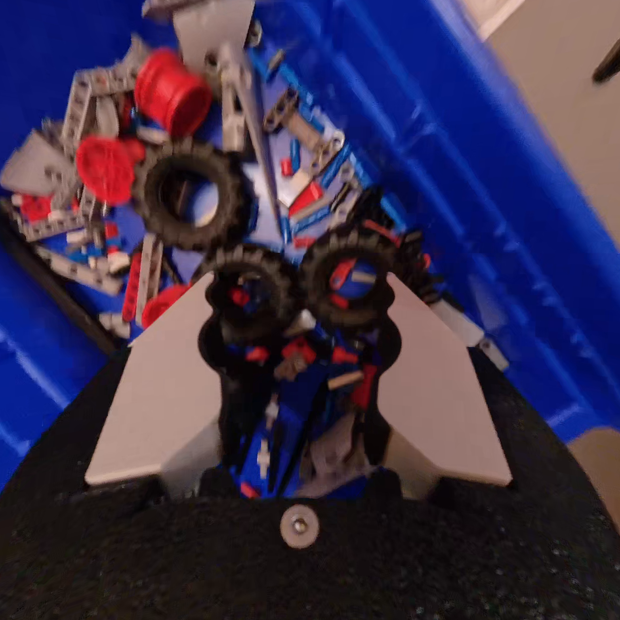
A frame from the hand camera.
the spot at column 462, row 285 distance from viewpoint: 16 centimetres
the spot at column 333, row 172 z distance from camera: 17 centimetres
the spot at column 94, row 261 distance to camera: 19 centimetres
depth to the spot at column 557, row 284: 10 centimetres
